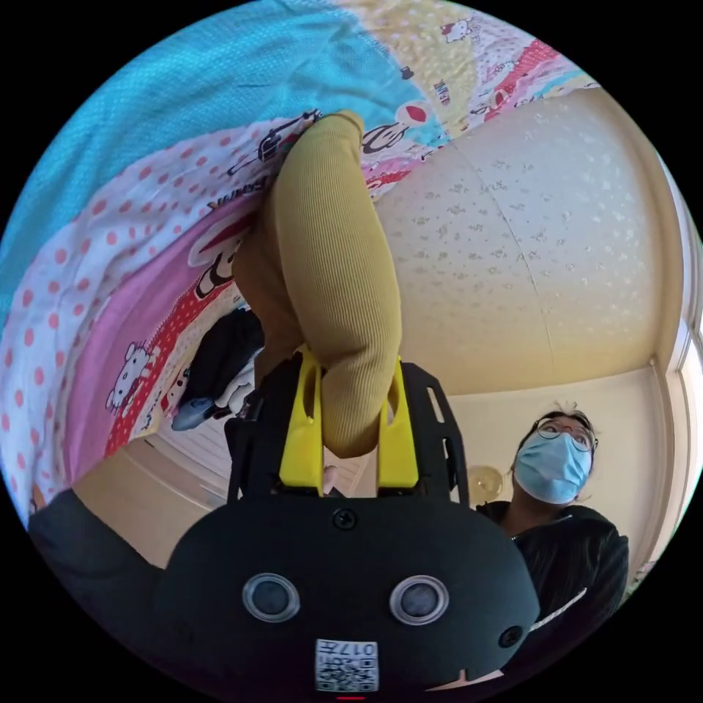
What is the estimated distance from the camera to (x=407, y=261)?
55.44 inches

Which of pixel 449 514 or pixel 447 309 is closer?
pixel 449 514

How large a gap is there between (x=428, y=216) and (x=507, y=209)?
0.512 meters

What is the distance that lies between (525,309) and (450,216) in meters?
0.896

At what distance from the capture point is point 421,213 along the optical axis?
109.4cm

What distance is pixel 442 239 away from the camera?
1.172 m

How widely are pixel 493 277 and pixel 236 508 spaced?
5.435 feet

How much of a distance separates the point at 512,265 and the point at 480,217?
40.2 centimetres

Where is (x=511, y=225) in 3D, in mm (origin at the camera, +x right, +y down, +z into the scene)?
(953, -819, 886)

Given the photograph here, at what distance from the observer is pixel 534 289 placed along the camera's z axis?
1.096 metres

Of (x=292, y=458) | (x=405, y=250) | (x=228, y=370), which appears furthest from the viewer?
(x=405, y=250)

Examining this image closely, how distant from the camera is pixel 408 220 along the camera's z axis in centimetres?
116.4

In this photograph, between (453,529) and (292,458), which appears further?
(292,458)

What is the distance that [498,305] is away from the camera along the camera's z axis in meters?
1.339

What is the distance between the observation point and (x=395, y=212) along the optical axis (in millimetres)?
1150

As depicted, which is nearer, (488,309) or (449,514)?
(449,514)

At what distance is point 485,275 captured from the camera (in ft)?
4.024

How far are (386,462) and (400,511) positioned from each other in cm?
2.1

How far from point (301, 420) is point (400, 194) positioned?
4.803 feet

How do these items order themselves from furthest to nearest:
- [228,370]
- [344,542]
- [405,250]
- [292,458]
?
[405,250] → [228,370] → [292,458] → [344,542]

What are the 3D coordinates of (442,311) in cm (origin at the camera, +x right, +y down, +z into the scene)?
(72.4, -39.5, 161.7)

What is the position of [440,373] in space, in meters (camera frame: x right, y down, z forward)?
(0.937, 0.169, 2.184)

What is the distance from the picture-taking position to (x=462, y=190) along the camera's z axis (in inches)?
34.30
